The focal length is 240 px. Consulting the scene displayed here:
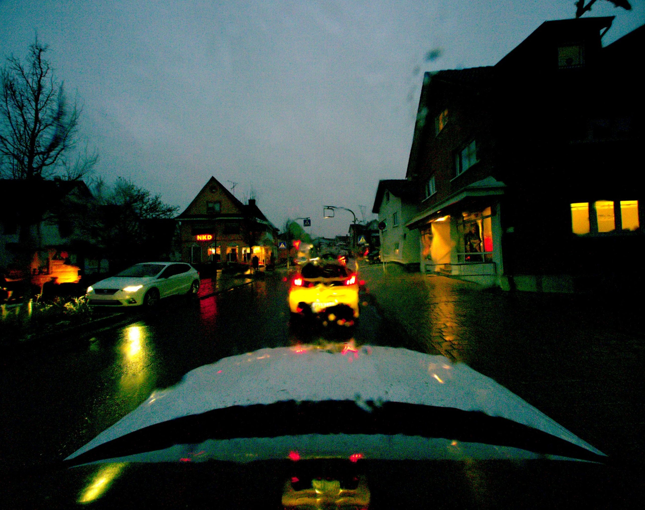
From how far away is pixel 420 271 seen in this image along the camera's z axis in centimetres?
1658

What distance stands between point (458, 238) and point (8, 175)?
46.4 ft

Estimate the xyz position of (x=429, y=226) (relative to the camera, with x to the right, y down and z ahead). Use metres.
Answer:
(6.39, -1.65, 15.04)

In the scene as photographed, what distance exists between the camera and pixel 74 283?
9.75 m

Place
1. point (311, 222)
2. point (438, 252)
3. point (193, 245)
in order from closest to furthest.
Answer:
point (438, 252) < point (311, 222) < point (193, 245)

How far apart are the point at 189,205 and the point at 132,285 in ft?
101

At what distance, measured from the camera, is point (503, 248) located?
834cm

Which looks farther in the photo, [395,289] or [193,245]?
[193,245]

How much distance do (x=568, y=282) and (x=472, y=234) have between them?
132 inches

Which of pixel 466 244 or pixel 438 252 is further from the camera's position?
pixel 438 252

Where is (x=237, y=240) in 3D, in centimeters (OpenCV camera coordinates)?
(-1291, -180, 3464)

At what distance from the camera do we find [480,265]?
9500 mm

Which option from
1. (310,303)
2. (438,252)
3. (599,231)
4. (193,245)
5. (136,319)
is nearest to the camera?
(310,303)

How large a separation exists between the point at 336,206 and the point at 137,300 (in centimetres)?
1738

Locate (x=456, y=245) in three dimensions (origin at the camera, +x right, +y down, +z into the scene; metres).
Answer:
(6.11, -0.38, 11.40)

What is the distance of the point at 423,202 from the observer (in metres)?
16.0

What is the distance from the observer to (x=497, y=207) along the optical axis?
8393 mm

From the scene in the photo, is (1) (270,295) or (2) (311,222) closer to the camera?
(1) (270,295)

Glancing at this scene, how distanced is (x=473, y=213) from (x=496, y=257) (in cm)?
351

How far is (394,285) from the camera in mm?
10933

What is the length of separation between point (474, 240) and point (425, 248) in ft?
18.9

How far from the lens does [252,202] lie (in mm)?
19287

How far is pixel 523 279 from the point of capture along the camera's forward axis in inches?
326
